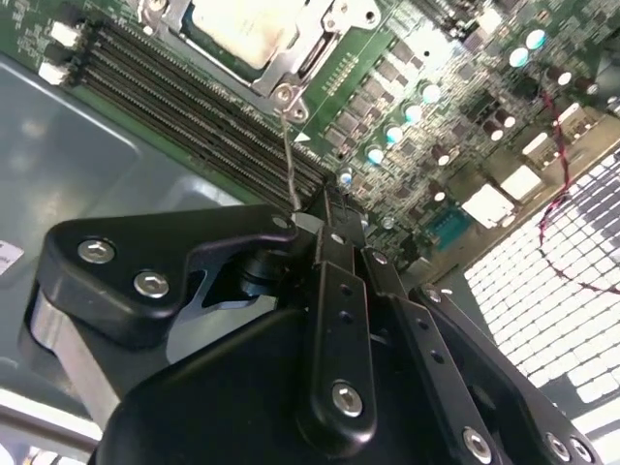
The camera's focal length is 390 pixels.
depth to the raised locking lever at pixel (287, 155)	209 mm.
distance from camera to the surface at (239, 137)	206 mm.
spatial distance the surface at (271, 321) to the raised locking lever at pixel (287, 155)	141 mm.
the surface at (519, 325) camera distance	163 mm.
